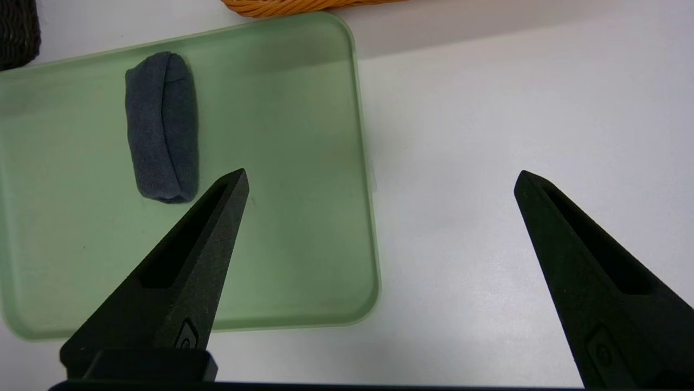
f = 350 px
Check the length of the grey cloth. 4.9 inches
